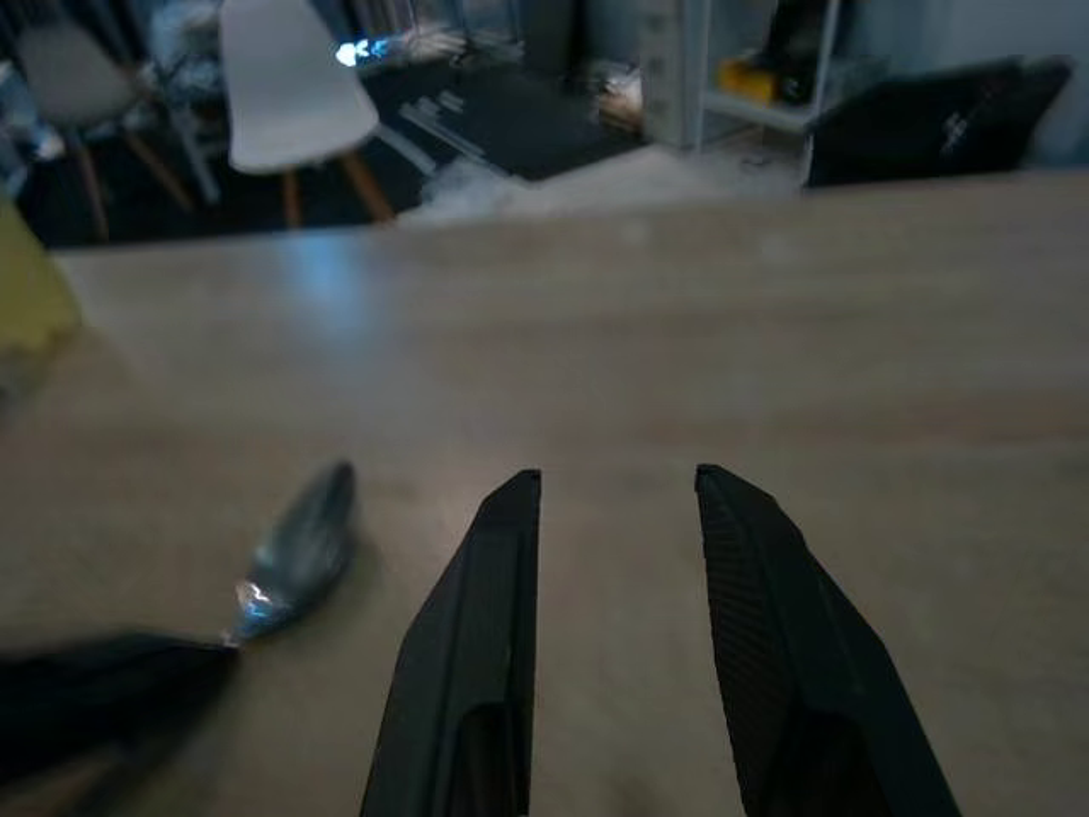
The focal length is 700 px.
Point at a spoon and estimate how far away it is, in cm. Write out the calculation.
Location: (298, 537)
Edges: (236, 642), (357, 486)
Apparent size = sqrt((357 - 236)**2 + (642 - 486)**2) = 197 px
Actual size ~ 6.3 cm
Depth = focal length * actual size / apparent size = 700 * 6.3 / 197 = 22.4 cm
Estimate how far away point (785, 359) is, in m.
0.274
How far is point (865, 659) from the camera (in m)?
0.069
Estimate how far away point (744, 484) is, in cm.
9.8
